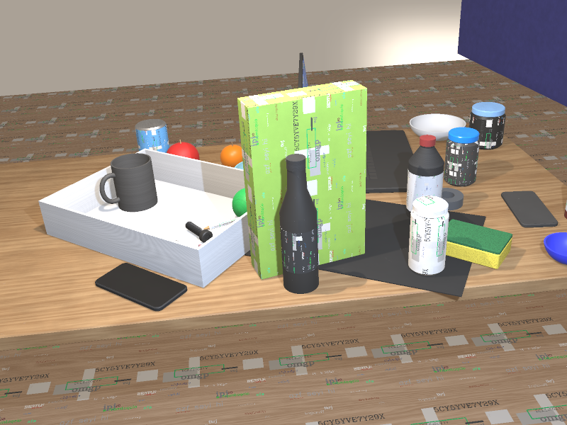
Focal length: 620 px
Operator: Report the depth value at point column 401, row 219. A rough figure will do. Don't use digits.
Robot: one hundred twenty-three centimetres
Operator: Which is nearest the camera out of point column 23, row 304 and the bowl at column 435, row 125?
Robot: point column 23, row 304
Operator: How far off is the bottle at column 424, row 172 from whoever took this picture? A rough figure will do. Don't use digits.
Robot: one hundred seventeen centimetres
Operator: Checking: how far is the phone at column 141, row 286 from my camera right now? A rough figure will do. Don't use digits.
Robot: one hundred five centimetres
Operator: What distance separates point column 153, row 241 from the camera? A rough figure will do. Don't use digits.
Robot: one hundred seven centimetres
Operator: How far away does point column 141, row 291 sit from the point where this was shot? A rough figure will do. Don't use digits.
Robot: one hundred four centimetres
